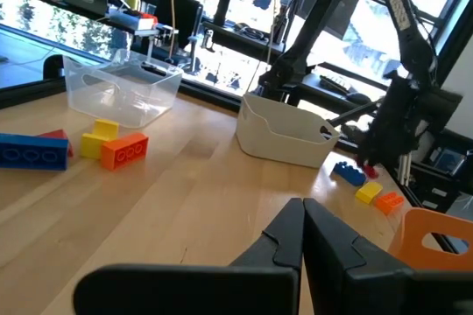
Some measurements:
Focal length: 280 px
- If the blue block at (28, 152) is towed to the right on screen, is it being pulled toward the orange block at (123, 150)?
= yes
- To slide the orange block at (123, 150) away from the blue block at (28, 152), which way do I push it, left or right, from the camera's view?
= right
